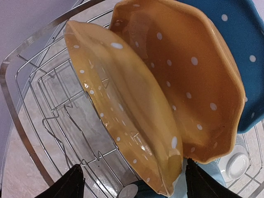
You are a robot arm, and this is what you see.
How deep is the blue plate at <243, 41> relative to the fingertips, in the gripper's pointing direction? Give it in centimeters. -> About 4.2 cm, forward only.
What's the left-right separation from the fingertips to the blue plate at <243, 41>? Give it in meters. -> Something like 0.094 m right.
